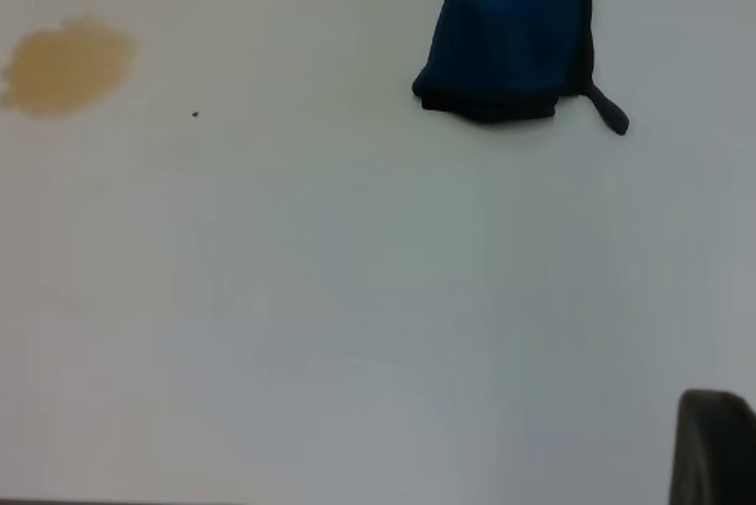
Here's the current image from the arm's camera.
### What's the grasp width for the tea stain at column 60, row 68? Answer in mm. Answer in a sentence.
The real-world width of the tea stain at column 60, row 68 is close to 84 mm.

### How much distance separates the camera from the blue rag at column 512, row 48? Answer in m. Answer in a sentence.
The blue rag at column 512, row 48 is at a depth of 0.598 m.

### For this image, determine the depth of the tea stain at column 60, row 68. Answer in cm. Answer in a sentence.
Looking through the camera, the tea stain at column 60, row 68 is about 60.8 cm away.

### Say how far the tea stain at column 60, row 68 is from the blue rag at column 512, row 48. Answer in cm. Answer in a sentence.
The estimated distance from the blue rag at column 512, row 48 to the tea stain at column 60, row 68 is 29.7 cm.

